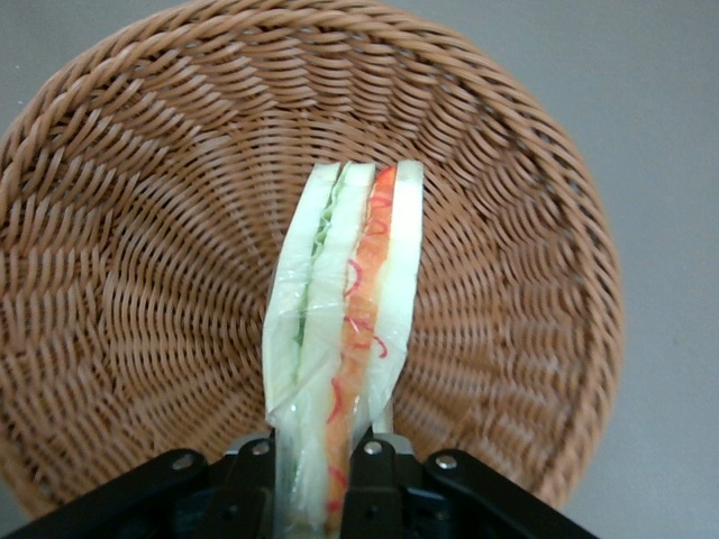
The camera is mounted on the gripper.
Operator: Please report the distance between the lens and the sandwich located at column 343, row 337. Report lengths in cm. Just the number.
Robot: 13.4
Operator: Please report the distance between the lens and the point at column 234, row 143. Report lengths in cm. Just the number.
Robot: 22.3
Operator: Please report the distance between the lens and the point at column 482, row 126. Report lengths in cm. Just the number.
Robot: 19.1
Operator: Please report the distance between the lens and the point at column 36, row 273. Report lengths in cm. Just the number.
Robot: 20.5
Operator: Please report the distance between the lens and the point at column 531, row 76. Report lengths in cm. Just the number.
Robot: 23.7
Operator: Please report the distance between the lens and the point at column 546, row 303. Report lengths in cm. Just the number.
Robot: 21.3
